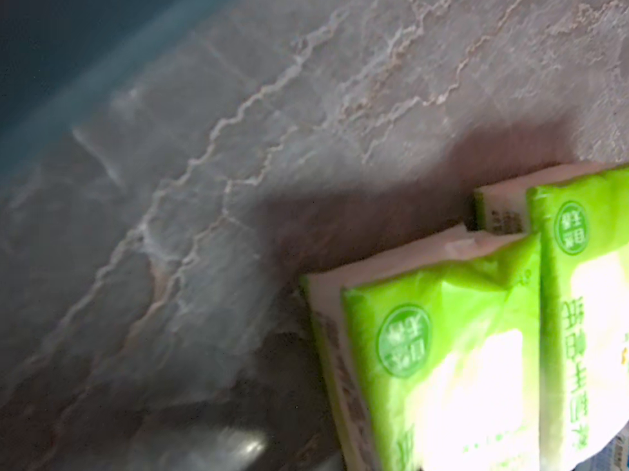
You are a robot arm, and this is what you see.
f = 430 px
what is distance between the spot at pixel 439,146 and the spot at pixel 73,273
(Unit: centimeters)
Answer:
8.4
Tell me the distance from the viewpoint to the spot at pixel 73,273. (Unit: centimeters)
Answer:
8.2
So how far away from us is the spot at pixel 159,261 in this picture (centimeters)?
Answer:
8.8
Estimate the true distance between the spot at pixel 29,4 and the spot at pixel 387,248. (Unit: centimeters)
Answer:
7.7
Given 20 centimetres, is the spot at pixel 476,440 nearer the camera than that?
Answer:
yes
Which object lies further away from the lens, the spot at pixel 387,248 or the spot at pixel 399,372?
Answer:
spot at pixel 387,248
Give the 3D distance separating the spot at pixel 159,261 and the spot at pixel 399,372. (Unit: centimeters)
Answer:
4.8
